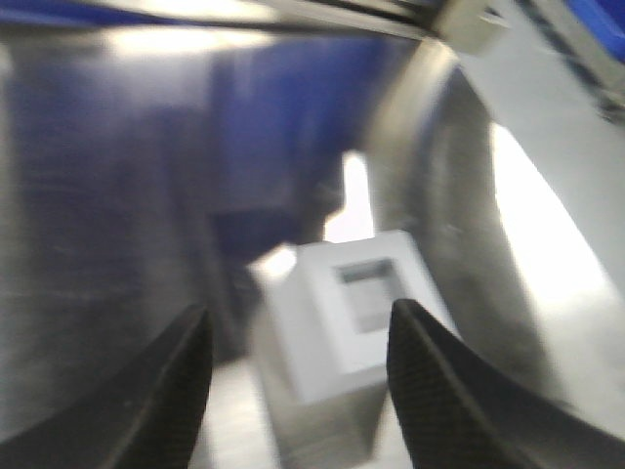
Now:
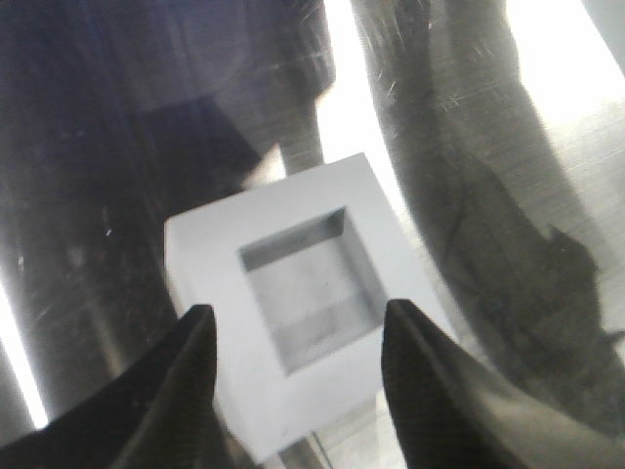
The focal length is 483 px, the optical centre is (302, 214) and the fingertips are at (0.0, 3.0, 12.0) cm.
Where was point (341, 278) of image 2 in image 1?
[386, 299]
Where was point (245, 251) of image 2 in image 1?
[341, 270]
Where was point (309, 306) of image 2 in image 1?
[368, 311]
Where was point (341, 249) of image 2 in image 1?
[387, 284]
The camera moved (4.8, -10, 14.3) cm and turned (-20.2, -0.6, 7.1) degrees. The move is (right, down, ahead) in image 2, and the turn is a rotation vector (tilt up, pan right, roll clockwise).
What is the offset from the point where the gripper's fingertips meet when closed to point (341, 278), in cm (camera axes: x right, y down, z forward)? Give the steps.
Same point in image 1: (386, 299)
Lens distortion: small
Without the rotation = (386, 299) rotated by (20.2, 0.6, -7.1) degrees = (391, 116)
Disparity in y = 116 - 278 = -162 px
Pixels from centre = 116 - 214 = -98 px
Depth = (focal length · move down - pixels from centre · move ahead) / disparity = (483 · (-10) - (-98) · 14.3) / (-162) = (-4830 - (-1401.4)) / (-162) = -3428.6 / (-162) = 21.2 cm
Right of the camera = (x - centre x) · depth / focal length = (341 - 302) · 21.2 / 483 = 1.7 cm
Down from the camera = (y - centre y) · depth / focal length = (278 - 214) · 21.2 / 483 = 2.8 cm
From the fingertips = (right, down, depth) - fingertips = (1.7, 2.8, 21.2) - (0.0, 3.0, 12.0) = (1.7, -0.2, 9.2) cm
Is that point where the fingertips would close? no
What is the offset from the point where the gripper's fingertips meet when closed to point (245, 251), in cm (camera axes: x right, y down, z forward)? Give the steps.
Same point in image 1: (341, 270)
Lens distortion: small
Without the rotation = (341, 270) rotated by (20.2, 0.6, -7.1) degrees = (343, 92)
Disparity in y = 92 - 251 = -159 px
Pixels from centre = 92 - 214 = -122 px
Depth = (focal length · move down - pixels from centre · move ahead) / disparity = (483 · (-10) - (-122) · 14.3) / (-159) = (-4830 - (-1744.6)) / (-159) = -3085.4 / (-159) = 19.4 cm
Right of the camera = (x - centre x) · depth / focal length = (245 - 302) · 19.4 / 483 = -2.3 cm
Down from the camera = (y - centre y) · depth / focal length = (251 - 214) · 19.4 / 483 = 1.5 cm
From the fingertips = (right, down, depth) - fingertips = (-2.3, 1.5, 19.4) - (0.0, 3.0, 12.0) = (-2.3, -1.5, 7.4) cm
Is that point where the fingertips would close? no
